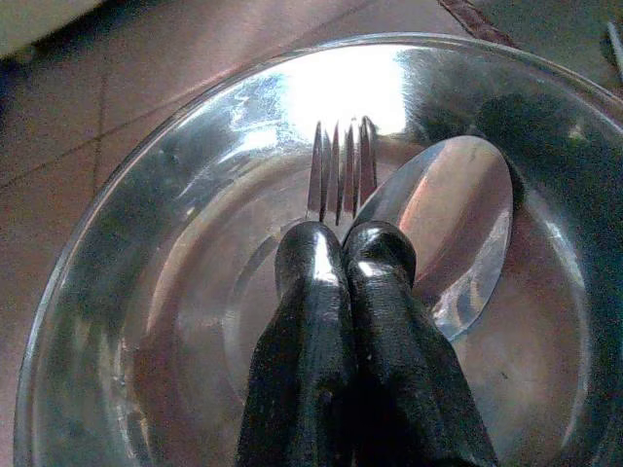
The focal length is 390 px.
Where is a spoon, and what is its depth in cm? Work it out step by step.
Pixel: (453, 220)
Endpoints: (407, 163), (498, 276)
Apparent span = sqrt((498 - 407)**2 + (276 - 163)**2) = 145 px
Real span ~ 4.2 cm
Distance from the camera = focal length * real span / apparent span = 390 * 4.2 / 145 = 11.3 cm
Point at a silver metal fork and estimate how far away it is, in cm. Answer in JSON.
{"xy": [342, 171], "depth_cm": 14.2}
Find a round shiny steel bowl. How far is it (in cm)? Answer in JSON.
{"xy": [147, 244], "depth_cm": 14.6}
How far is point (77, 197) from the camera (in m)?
0.195
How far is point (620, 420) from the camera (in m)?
0.084
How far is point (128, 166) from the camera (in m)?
0.142
